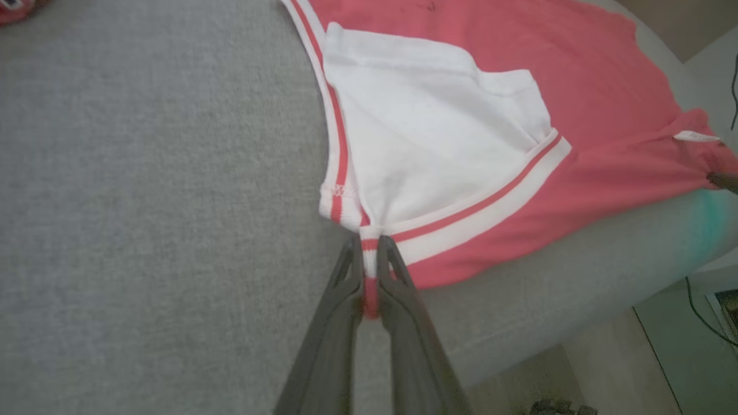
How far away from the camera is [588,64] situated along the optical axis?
0.816 feet

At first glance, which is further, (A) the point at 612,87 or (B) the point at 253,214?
(A) the point at 612,87

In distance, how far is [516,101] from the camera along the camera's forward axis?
0.568 feet

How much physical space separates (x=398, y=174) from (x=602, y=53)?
0.986ft

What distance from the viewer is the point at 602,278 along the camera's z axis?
0.202m

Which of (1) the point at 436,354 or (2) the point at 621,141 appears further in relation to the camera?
(2) the point at 621,141

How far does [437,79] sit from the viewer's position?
160 mm

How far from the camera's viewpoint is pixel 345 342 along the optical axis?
0.067 metres

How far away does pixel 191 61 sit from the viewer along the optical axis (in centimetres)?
12.6

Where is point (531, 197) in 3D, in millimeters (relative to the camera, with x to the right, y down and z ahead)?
(89, -12, 153)

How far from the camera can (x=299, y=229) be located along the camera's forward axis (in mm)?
123

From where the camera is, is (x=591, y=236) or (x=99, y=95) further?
(x=591, y=236)

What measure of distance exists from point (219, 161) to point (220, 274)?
0.154 feet

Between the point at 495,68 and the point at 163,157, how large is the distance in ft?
0.675

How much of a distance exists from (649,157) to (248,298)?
1.003 ft

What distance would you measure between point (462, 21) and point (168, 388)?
26.6 centimetres

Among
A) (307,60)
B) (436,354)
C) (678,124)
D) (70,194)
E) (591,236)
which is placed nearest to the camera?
(436,354)

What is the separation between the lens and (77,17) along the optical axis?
115 mm

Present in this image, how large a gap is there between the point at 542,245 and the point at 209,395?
173 millimetres

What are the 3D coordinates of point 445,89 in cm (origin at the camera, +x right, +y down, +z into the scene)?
(4.4, -7.5, 16.0)

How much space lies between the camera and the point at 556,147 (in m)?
0.170

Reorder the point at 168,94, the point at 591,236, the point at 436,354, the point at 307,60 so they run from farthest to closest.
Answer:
the point at 591,236
the point at 307,60
the point at 168,94
the point at 436,354

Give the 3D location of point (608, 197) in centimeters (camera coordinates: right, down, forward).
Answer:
(15.8, -1.4, 18.1)
